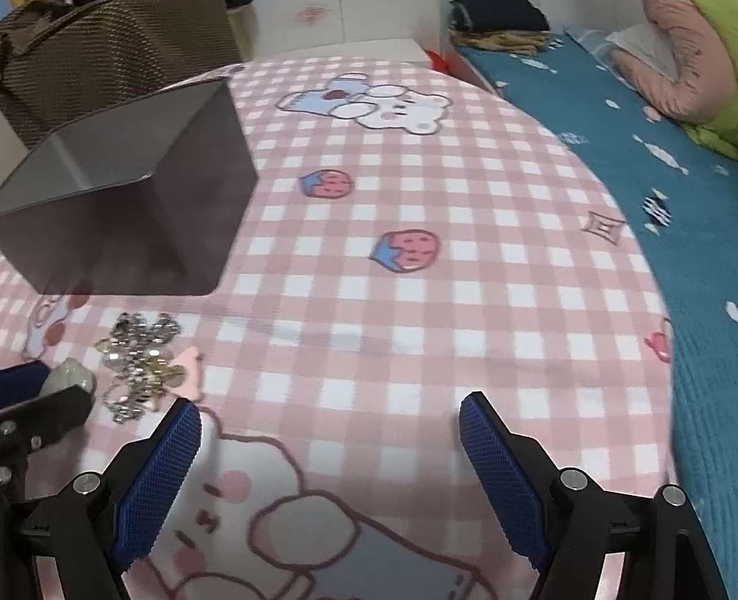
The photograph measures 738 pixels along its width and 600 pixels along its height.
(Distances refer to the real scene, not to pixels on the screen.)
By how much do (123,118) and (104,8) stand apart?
27.51 inches

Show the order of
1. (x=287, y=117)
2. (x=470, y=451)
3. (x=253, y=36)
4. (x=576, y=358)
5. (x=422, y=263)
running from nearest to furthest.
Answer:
(x=470, y=451), (x=576, y=358), (x=422, y=263), (x=287, y=117), (x=253, y=36)

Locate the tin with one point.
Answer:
[126, 200]

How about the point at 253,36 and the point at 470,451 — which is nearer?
the point at 470,451

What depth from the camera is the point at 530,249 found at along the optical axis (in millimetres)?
175

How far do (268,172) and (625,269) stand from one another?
0.688ft

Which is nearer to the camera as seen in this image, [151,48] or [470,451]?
[470,451]

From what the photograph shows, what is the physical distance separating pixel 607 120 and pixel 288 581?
3.662 feet

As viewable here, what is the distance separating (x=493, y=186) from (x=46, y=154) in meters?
0.268

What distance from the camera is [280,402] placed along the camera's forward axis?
0.453 feet

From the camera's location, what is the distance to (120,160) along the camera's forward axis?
0.422ft

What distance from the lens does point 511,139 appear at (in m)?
0.234

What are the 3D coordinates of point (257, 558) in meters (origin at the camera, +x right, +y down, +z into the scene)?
(-0.035, 0.086, 0.104)

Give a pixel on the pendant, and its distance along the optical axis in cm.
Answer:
[69, 377], 13.7 cm

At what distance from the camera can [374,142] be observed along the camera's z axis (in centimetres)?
23.6

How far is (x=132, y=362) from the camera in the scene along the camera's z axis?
0.149 metres

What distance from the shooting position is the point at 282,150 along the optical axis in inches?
9.41

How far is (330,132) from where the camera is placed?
248 millimetres

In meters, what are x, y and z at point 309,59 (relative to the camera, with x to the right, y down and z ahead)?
(-0.056, -0.251, 0.346)
